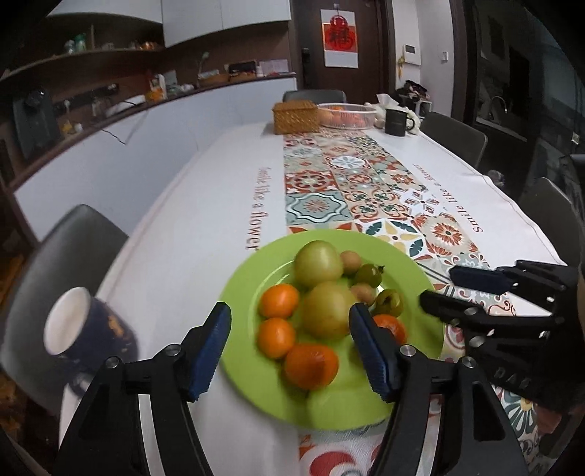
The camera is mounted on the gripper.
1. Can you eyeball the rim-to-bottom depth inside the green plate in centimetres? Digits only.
1.7
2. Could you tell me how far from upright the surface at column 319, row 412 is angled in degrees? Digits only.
74
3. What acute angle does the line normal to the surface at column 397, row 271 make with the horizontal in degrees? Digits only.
74
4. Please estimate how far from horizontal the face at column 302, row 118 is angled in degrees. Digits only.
90
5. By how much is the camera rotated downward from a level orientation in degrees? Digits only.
40
